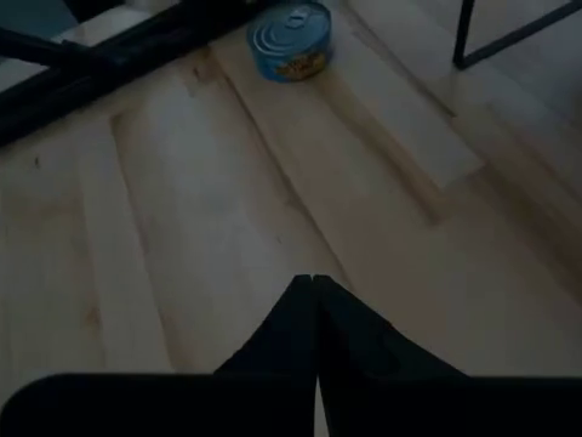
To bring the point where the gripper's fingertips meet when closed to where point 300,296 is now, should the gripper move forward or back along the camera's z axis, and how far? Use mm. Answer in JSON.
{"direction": "back", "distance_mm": 23}

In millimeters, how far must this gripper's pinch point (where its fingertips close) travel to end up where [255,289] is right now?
187

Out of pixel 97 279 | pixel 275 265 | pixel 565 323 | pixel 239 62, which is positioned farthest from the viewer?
pixel 239 62

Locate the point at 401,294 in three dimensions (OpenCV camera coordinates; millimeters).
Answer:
(74, 51, 269)

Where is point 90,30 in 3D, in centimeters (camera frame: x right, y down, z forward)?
(-27.4, -25.5, 52.2)

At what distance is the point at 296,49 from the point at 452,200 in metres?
0.20

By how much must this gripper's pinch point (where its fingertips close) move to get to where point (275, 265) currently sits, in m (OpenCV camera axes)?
(-0.017, 0.017, 0.188)

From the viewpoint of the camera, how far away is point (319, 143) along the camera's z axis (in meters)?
0.35

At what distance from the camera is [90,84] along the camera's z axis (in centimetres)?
44.1

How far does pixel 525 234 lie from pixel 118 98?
426 millimetres

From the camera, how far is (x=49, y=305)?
0.32 metres

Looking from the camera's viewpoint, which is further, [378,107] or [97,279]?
[378,107]

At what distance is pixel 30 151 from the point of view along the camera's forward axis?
43.0cm

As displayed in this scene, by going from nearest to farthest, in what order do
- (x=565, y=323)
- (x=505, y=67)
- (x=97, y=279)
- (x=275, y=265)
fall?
1. (x=565, y=323)
2. (x=275, y=265)
3. (x=97, y=279)
4. (x=505, y=67)

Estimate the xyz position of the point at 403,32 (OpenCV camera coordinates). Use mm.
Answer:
(113, -189, 403)

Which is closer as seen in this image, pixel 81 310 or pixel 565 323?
pixel 565 323

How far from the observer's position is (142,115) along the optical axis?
42.0cm

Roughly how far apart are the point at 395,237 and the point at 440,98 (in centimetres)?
14.2

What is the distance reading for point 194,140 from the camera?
38.5 centimetres

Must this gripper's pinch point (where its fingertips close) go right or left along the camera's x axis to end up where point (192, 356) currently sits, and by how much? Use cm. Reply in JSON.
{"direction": "left", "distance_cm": 7.6}

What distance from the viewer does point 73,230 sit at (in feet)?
1.17

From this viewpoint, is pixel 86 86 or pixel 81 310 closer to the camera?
pixel 81 310

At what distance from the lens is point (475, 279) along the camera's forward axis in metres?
0.26

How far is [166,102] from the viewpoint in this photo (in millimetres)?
424

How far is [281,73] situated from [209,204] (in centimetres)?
15.4

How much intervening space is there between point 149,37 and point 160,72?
0.157ft

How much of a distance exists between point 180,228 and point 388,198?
0.17m
